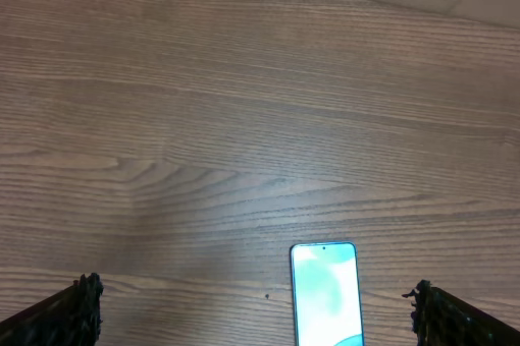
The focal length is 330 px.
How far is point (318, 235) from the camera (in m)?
0.381
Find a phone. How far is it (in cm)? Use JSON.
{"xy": [324, 261], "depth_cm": 37.0}
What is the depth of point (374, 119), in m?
0.415
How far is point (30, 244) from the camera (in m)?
0.335
